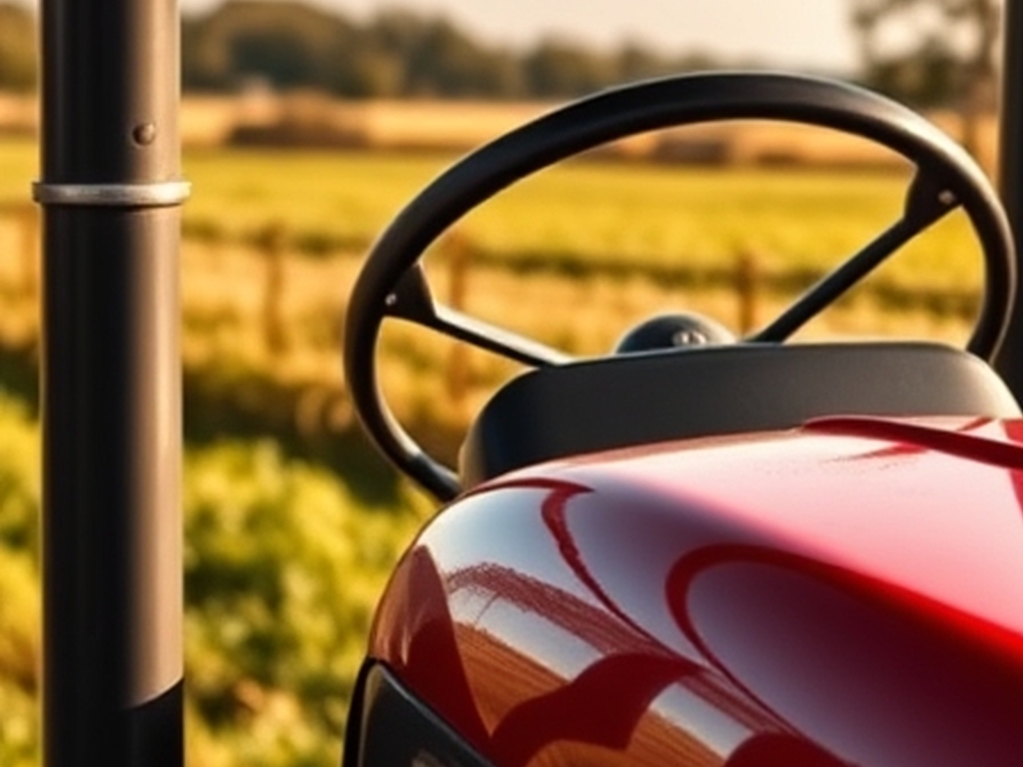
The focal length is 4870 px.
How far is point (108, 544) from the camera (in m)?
2.740
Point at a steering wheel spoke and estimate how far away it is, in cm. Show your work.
Location: (864, 259)
Edges: (754, 343), (951, 188)
Size in pixels = √((951 - 754)² + (343 - 188)²) = 251 px
Physical size ≈ 16.1 cm
Depth = focal length · physical size / size in pixels = 4870 · 16.1 / 251 = 312.4 cm
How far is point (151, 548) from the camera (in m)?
2.751
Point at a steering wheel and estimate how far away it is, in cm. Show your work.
Location: (613, 126)
Edges: (348, 297), (969, 156)
Size in pixels = √((969 - 348)² + (297 - 156)²) = 637 px
Physical size ≈ 39.1 cm
Depth = focal length · physical size / size in pixels = 4870 · 39.1 / 637 = 298.9 cm
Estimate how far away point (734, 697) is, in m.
2.255
